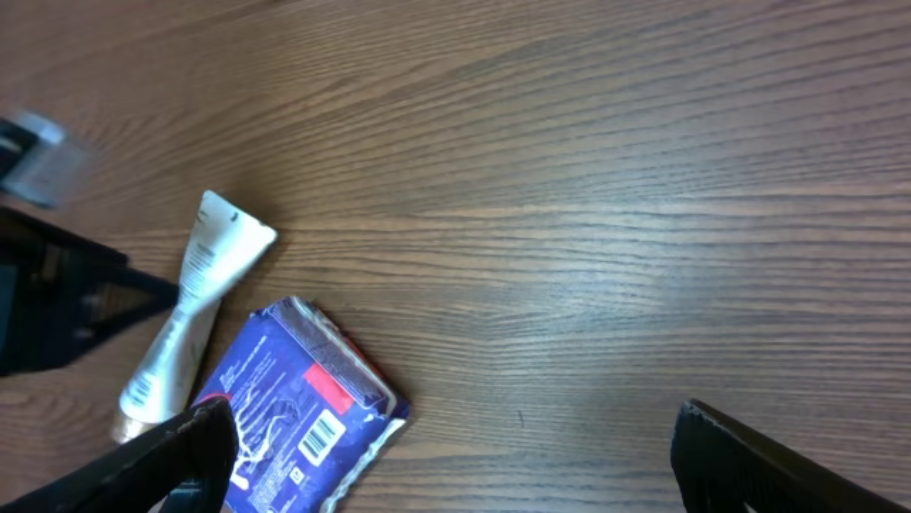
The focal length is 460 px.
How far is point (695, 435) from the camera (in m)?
0.086
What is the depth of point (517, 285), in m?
0.315
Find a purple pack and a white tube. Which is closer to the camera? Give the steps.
Purple pack: at (320, 412), depth ≈ 29.5 cm
White tube: at (229, 242), depth ≈ 35.3 cm
Depths: 29.5 < 35.3
Closer to the camera: purple pack
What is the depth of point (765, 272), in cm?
26.5
